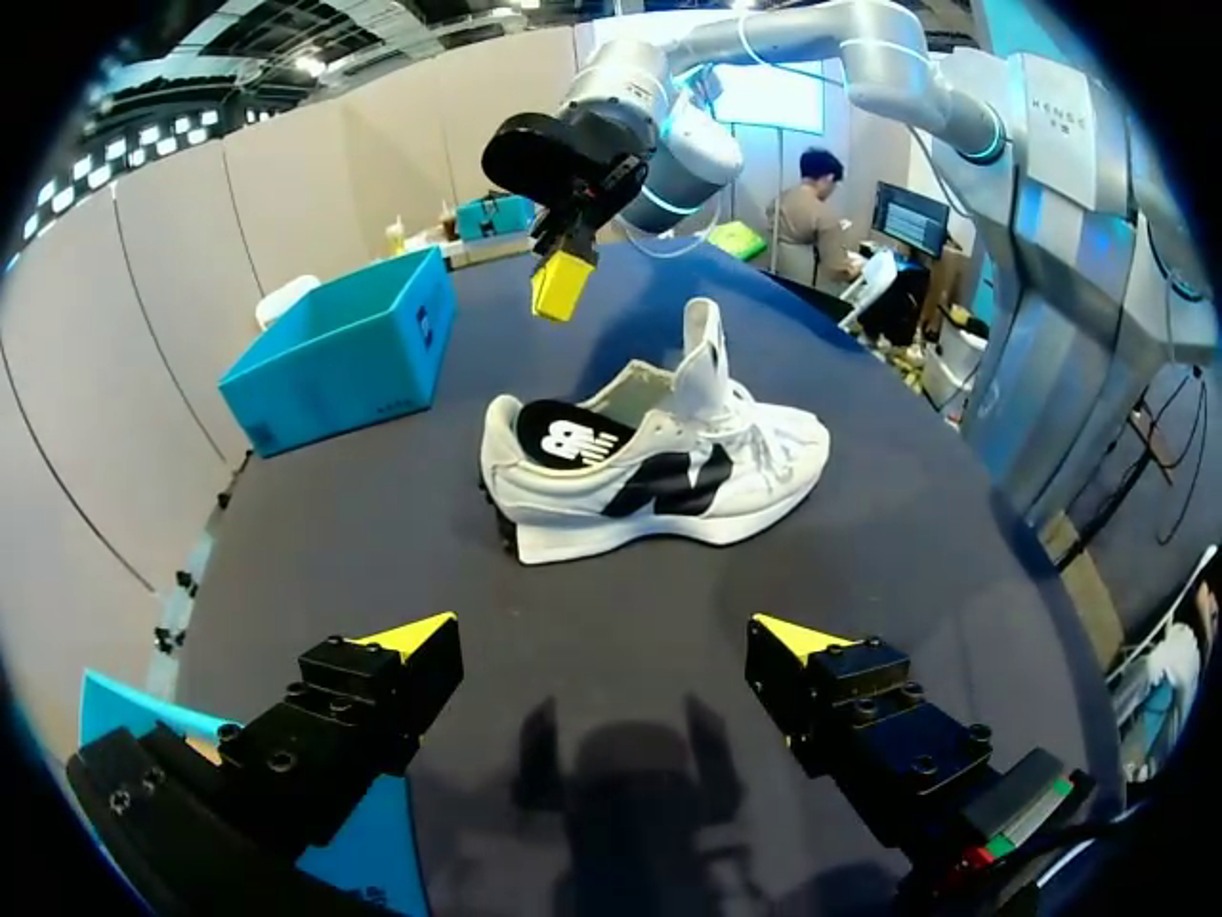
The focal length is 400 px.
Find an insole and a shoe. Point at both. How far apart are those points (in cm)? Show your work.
Insole: at (566, 438), depth ≈ 28.1 cm
Shoe: at (673, 453), depth ≈ 26.3 cm
Offset across the image ≈ 7.3 cm
Depth offset = 28.1 - 26.3 = 1.8 cm
Total distance = √(offset across the image² + depth offset²) = √(7.3² + 1.8²) = 7.5 cm
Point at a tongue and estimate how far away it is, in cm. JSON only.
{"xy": [701, 377], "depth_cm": 23.1}
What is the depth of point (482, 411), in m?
0.46
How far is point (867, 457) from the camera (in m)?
0.36
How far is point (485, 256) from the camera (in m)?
1.81
